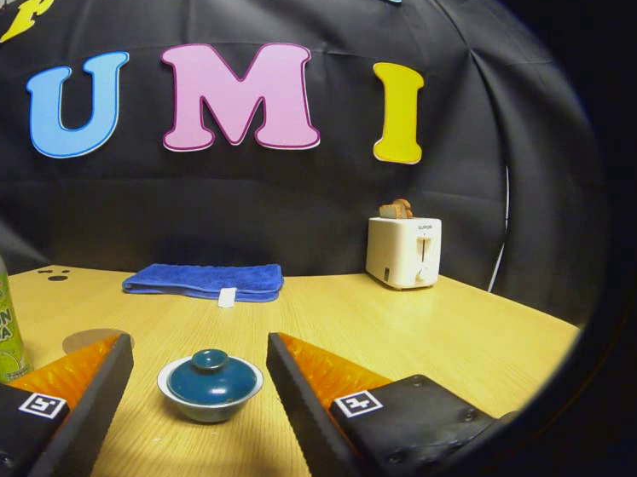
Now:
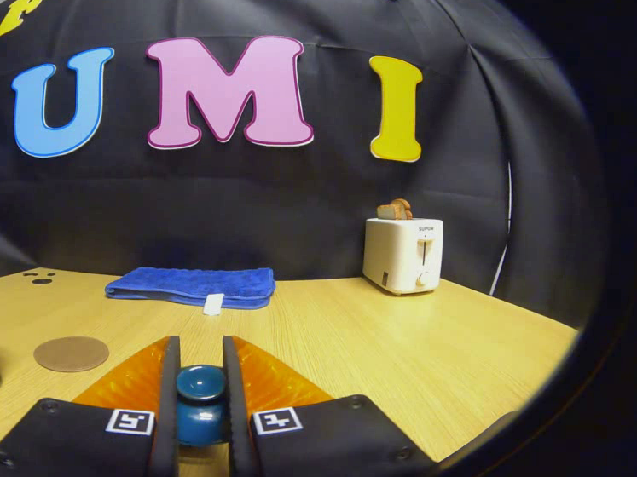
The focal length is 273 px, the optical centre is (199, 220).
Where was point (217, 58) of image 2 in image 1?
[229, 64]
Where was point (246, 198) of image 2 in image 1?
[257, 198]
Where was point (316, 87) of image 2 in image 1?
[323, 92]
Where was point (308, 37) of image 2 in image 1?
[315, 43]
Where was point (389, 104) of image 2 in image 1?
[391, 109]
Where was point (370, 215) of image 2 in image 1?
[372, 214]
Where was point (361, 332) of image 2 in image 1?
[365, 322]
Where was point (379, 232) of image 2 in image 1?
[381, 230]
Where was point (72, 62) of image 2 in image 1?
[87, 65]
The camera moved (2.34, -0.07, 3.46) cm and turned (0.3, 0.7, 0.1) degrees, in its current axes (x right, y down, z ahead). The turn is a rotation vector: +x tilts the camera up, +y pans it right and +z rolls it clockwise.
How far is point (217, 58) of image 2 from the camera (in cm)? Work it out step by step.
In image 1: (229, 64)
Lens distortion: too large to triangulate
Depth ≈ 53.2 cm
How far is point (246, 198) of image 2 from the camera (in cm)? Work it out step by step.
In image 1: (257, 198)
Lens distortion: small
Without the rotation = (257, 198) rotated by (-0.3, -0.7, -0.1) degrees = (253, 199)
Parallax in x = 253 − 246 = 7 px, too small to triangulate
Depth ≈ 62.9 cm
